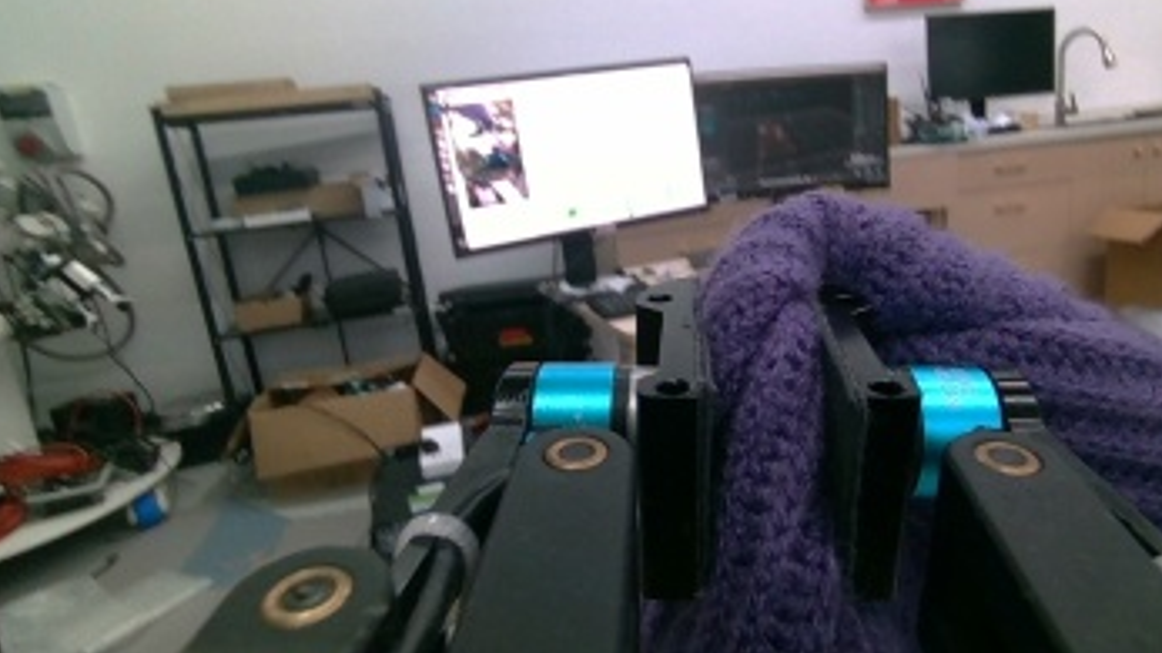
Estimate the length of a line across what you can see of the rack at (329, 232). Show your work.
Real size ≈ 86.0 cm
Opposite edges: (189, 247), (405, 196)
Size in pixels = sqrt((405 - 189)^2 + (247 - 196)^2) = 222 px
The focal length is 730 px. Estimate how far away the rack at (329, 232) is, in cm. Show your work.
Depth = focal length * real size / size in pixels = 730 * 86.0 / 222 = 282.8 cm
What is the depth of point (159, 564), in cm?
199.7
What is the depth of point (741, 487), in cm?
8.8
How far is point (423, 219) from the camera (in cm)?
290.3
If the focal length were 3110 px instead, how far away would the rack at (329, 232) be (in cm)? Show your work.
Depth = focal length * real size / size in pixels = 3110 * 86.0 / 222 = 1204.8 cm
